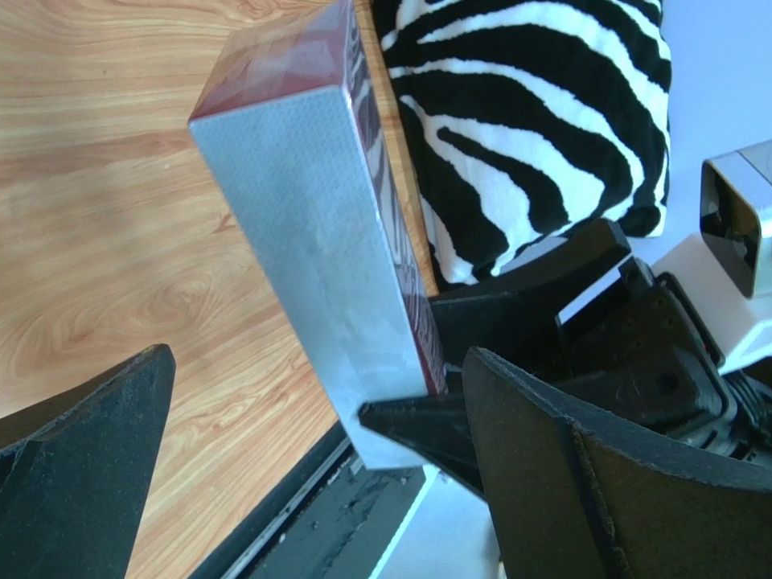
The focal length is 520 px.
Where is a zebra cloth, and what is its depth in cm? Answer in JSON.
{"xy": [532, 79], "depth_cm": 55.9}
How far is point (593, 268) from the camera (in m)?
0.22
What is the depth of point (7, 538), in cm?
7.0
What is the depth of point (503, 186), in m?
0.59
